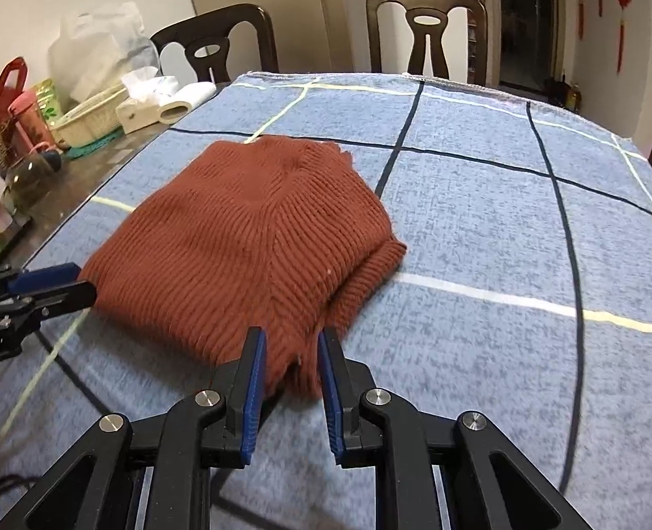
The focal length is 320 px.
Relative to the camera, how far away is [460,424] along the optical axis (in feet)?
0.226

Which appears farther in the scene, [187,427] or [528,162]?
[528,162]

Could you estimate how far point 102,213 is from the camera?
0.917 feet

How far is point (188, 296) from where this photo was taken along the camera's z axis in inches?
5.84

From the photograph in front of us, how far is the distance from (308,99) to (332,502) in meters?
0.446

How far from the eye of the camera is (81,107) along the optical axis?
50.8 centimetres

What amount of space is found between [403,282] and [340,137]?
19.4 centimetres

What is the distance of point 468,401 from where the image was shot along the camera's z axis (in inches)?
5.38

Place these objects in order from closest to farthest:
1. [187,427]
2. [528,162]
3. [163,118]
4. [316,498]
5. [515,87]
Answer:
[187,427] → [316,498] → [528,162] → [163,118] → [515,87]

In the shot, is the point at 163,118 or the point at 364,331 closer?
the point at 364,331

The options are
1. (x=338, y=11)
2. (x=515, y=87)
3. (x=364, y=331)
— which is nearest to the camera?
(x=364, y=331)

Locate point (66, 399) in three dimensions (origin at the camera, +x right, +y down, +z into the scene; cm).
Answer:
(-16.9, 9.3, 14.5)

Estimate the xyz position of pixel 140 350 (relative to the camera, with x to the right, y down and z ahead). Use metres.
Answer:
(-0.115, 0.055, 0.171)

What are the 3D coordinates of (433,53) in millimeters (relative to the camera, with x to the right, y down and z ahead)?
(366, -666, 815)

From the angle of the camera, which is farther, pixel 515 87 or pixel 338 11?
pixel 515 87

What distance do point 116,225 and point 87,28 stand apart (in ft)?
2.359

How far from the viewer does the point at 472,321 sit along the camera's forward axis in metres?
0.166

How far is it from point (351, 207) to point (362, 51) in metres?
1.017

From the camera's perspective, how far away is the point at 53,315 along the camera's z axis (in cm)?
13.3

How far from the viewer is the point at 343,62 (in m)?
0.921

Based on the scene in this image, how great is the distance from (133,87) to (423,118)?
0.509m

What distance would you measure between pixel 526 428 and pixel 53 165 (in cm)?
75.6

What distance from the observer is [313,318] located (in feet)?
0.480
